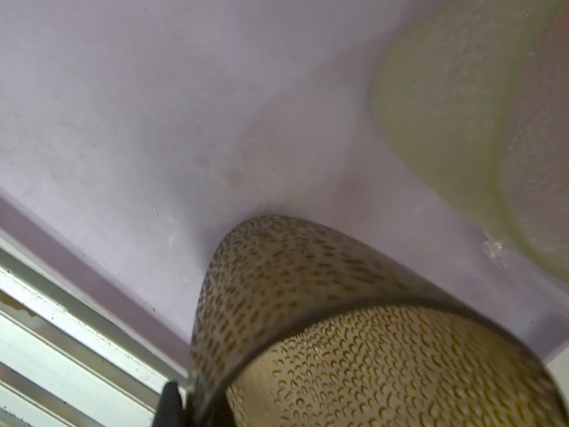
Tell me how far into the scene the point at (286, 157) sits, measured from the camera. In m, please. Looking through the camera, the point at (286, 157) is about 0.166 meters away.
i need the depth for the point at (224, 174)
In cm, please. The distance from the camera to the point at (224, 174) is 16.2 centimeters.
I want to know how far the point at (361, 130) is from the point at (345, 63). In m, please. Straight-line distance, the point at (361, 130) to the point at (345, 63): 0.026 meters.
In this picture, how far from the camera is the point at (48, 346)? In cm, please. Looking through the camera, the point at (48, 346) is about 17.0 centimeters away.
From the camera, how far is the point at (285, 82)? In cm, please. The camera sees the point at (285, 82) at a depth of 15.6 centimeters.
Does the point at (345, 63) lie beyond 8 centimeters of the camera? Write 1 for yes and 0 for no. 1
